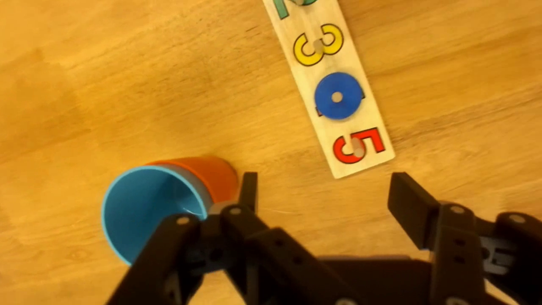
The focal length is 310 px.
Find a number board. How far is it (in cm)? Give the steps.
Position in the image: (311, 77)
Opposite edges: (299, 91), (362, 65)
Apparent span = √((362 - 299)² + (91 - 65)²) = 68 px
Real span ≈ 5.5 cm
Depth = focal length · real span / apparent span = 310 · 5.5 / 68 = 25.1 cm
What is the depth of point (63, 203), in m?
0.349
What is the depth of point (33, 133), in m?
0.340
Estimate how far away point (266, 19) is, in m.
0.270
